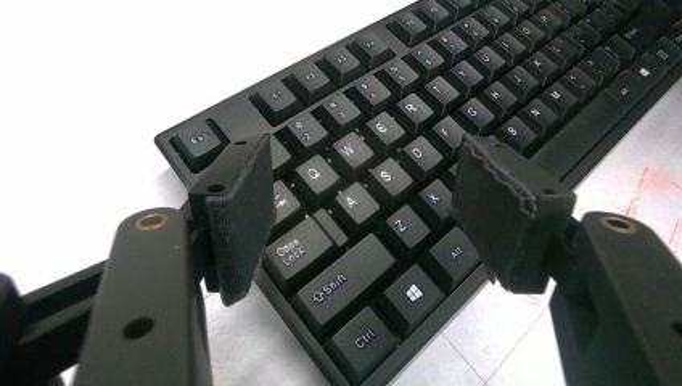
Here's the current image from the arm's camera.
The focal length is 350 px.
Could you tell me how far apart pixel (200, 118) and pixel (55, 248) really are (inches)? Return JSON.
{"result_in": 2.9}

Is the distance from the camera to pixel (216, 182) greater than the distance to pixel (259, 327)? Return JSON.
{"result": false}

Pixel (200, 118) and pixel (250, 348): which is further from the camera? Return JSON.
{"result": "pixel (200, 118)"}

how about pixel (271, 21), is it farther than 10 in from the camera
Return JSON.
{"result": false}

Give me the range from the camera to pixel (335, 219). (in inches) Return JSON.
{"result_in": 5.3}

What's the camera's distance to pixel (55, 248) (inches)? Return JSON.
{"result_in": 5.2}

